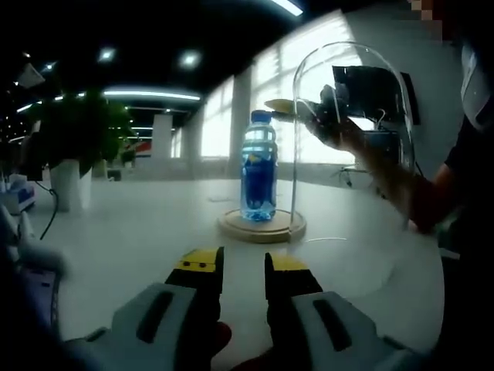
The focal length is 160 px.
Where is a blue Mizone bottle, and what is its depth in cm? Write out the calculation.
Location: (259, 148)
Endpoints: (242, 165), (276, 166)
Size in pixels = sqrt((276 - 242)**2 + (166 - 165)**2) = 34 px
True size ~ 6.5 cm
Distance from the camera = focal length * true size / size in pixels = 160 * 6.5 / 34 = 30.6 cm
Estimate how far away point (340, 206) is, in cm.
47.8
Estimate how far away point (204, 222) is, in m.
0.333
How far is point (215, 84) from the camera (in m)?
3.841
